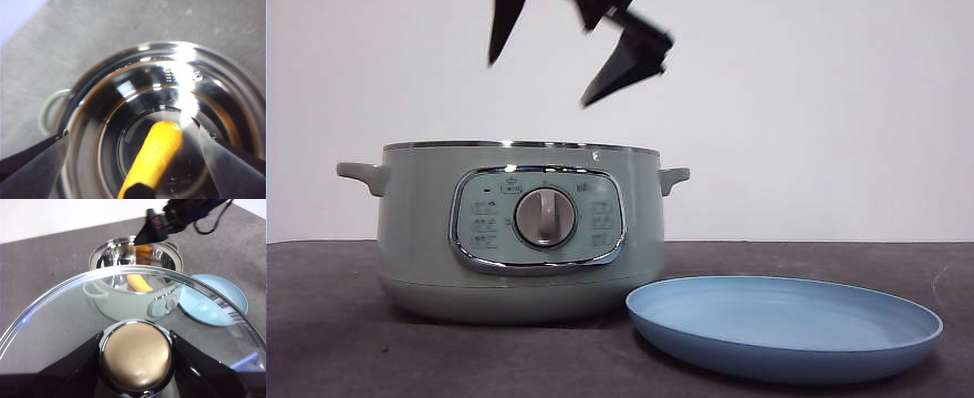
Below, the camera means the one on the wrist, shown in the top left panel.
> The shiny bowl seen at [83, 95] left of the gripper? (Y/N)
Y
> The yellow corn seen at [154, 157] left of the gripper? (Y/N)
N
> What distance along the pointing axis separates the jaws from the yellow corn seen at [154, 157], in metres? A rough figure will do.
Close to 0.07 metres.
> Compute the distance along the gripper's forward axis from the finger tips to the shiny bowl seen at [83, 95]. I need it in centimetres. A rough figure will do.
Something like 11 centimetres.
